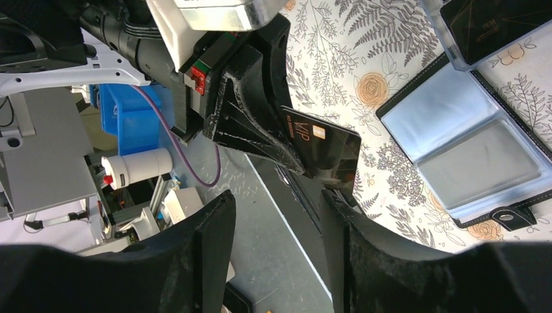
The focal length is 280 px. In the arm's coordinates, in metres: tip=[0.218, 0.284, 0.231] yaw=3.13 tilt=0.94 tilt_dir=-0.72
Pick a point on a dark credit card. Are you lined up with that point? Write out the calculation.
Dark credit card: pixel (327, 143)
Spot straight below the gripper: (347, 164)
Error right in the picture ≈ -0.012 m
Error up in the picture ≈ 0.015 m
Picture right, in the arm's axes = (cos(yaw), sin(yaw)) = (cos(3.13), sin(3.13)) = (-1.000, 0.012)
Picture up, in the arm's axes = (-sin(yaw), cos(yaw)) = (-0.012, -1.000)
Move = error right × picture right + error up × picture up = -0.012 × (-1.000, 0.012) + 0.015 × (-0.012, -1.000) = (0.012, -0.015) m
Target = tip + move = (0.218, 0.284) + (0.012, -0.015) = (0.230, 0.269) m
Length of the move = √(0.012² + (-0.015)²) = 0.019 m
Lined up (within 0.02 m)? 0.019 < 0.02, so yes
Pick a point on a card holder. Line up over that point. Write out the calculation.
Card holder: pixel (480, 156)
Spot straight below the gripper: (347, 164)
Error right in the picture ≈ 0.049 m
Error up in the picture ≈ -0.017 m (measured in the arm's xy plane; from this camera angle, the point appears above the landing spot)
Picture right, in the arm's axes = (cos(yaw), sin(yaw)) = (cos(3.13), sin(3.13)) = (-1.000, 0.012)
Picture up, in the arm's axes = (-sin(yaw), cos(yaw)) = (-0.012, -1.000)
Move = error right × picture right + error up × picture up = 0.049 × (-1.000, 0.012) + (-0.017) × (-0.012, -1.000) = (-0.049, 0.018) m
Target = tip + move = (0.218, 0.284) + (-0.049, 0.018) = (0.169, 0.302) m
Length of the move = √((-0.049)² + 0.018²) = 0.052 m
Lined up to begin with (within 0.02 m)? 0.052 ≥ 0.02, so no
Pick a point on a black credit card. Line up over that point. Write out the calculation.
Black credit card: pixel (487, 23)
Spot straight below the gripper: (347, 164)
Error right in the picture ≈ 0.040 m
Error up in the picture ≈ 0.095 m
Picture right, in the arm's axes = (cos(yaw), sin(yaw)) = (cos(3.13), sin(3.13)) = (-1.000, 0.012)
Picture up, in the arm's axes = (-sin(yaw), cos(yaw)) = (-0.012, -1.000)
Move = error right × picture right + error up × picture up = 0.040 × (-1.000, 0.012) + 0.095 × (-0.012, -1.000) = (-0.041, -0.095) m
Target = tip + move = (0.218, 0.284) + (-0.041, -0.095) = (0.177, 0.189) m
Length of the move = √((-0.041)² + (-0.095)²) = 0.103 m
Lined up to begin with (within 0.02 m)? 0.103 ≥ 0.02, so no
